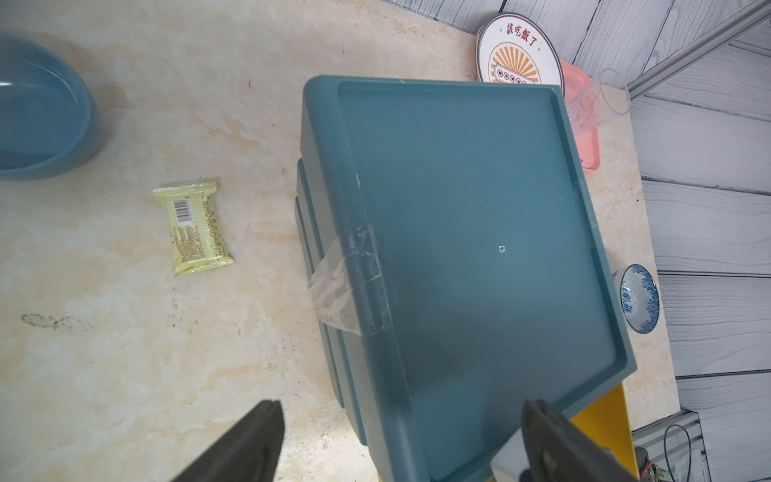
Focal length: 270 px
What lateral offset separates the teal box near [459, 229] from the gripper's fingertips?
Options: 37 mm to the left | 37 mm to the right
37 mm to the right
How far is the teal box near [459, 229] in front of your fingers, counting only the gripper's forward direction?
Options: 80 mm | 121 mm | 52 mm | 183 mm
80 mm
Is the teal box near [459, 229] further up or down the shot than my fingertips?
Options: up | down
up
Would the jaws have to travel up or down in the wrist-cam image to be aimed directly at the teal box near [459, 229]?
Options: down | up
up
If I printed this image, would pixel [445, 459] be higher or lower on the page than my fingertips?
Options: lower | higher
lower
